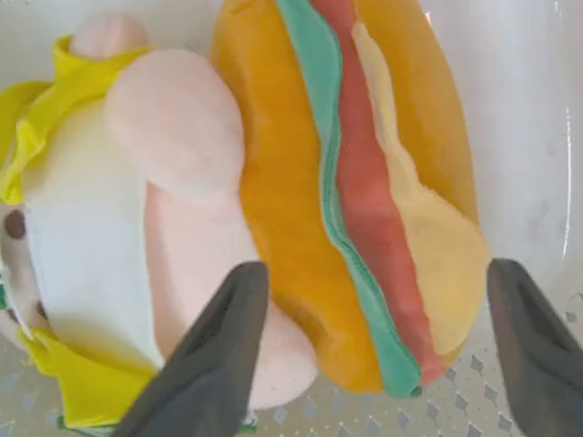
Not the pixel distance, the real one: how far is the point at (x=289, y=64) from the plush toy at pixel (x=338, y=157)? Answer in cm.
=> 3 centimetres.
Of the point at (x=411, y=312) and the point at (x=238, y=322), which lies nearer to the camera?
=> The point at (x=238, y=322).
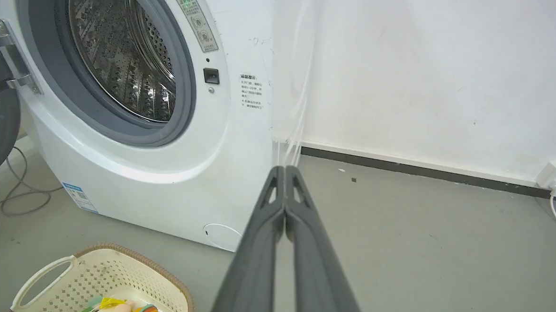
Not the pixel distance, the real one: how far is the white wall at pixel (x=428, y=72) from the basket at pixel (x=97, y=275)? Answer in cm.
=> 103 centimetres.
Of the white wall at pixel (x=428, y=72) and the basket at pixel (x=97, y=275), which lies nearer to the camera?
=> The basket.
